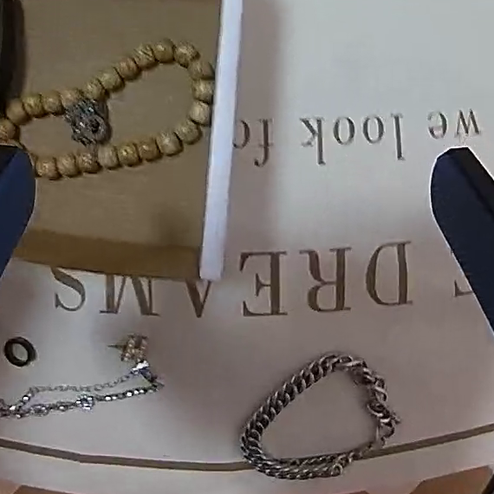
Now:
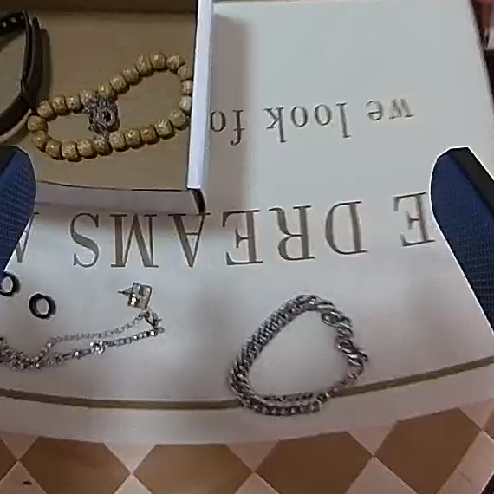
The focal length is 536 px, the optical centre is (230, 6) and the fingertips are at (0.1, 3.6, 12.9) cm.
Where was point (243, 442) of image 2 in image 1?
out of view
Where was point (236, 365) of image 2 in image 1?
[247, 427]
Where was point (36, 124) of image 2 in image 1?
[5, 130]
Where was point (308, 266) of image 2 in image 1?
[342, 319]
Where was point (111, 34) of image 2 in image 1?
[104, 10]
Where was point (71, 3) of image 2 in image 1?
out of view
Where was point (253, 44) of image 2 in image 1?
[288, 30]
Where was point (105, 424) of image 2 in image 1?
[95, 478]
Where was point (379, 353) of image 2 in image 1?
[412, 415]
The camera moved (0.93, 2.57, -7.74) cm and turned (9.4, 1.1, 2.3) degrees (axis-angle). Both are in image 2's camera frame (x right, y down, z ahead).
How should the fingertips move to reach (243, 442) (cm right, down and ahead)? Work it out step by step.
Match in image 1: out of view, so can't triangulate
Estimated depth ≈ 19.8 cm
Right of the camera ≈ 0.6 cm
Down from the camera ≈ 21.4 cm
Offset = (right, down, depth) − fingertips = (0.6, 21.4, 19.8) − (0.1, 3.6, 12.9) = (0.5, 17.8, 6.9) cm
Would the fingertips close on that exact spot? no
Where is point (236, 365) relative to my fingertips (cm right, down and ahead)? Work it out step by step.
Match in image 1: (247, 427)
Lens distortion: too large to triangulate
Estimated depth ≈ 21.9 cm
Right of the camera ≈ 0.3 cm
Down from the camera ≈ 17.5 cm
Offset = (right, down, depth) − fingertips = (0.3, 17.5, 21.9) − (0.1, 3.6, 12.9) = (0.2, 13.9, 9.0) cm
Would the fingertips close on that exact spot? no
